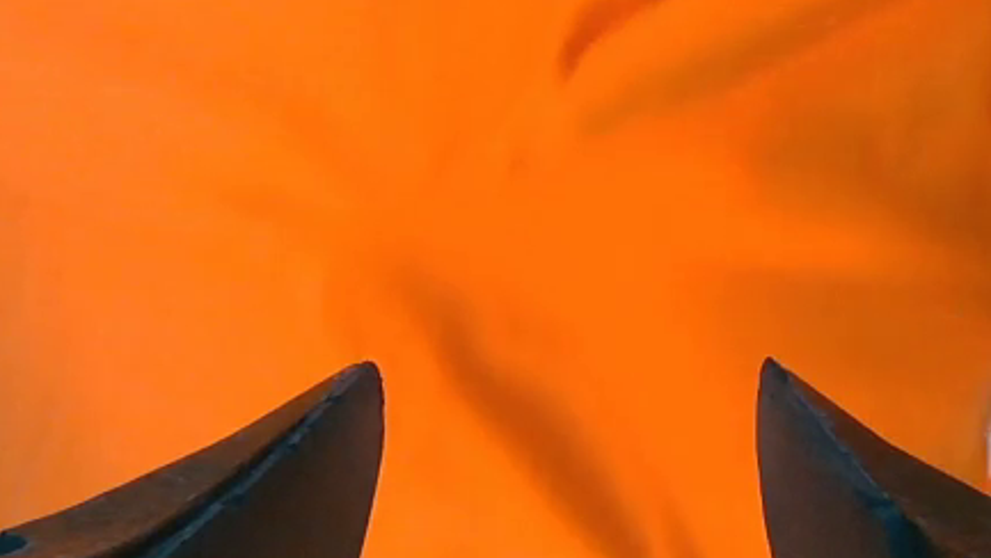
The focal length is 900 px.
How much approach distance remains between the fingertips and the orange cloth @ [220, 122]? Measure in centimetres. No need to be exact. 12
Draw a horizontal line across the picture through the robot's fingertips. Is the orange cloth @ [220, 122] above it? yes
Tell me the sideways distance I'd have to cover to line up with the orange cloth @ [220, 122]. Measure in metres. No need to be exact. left by 0.11
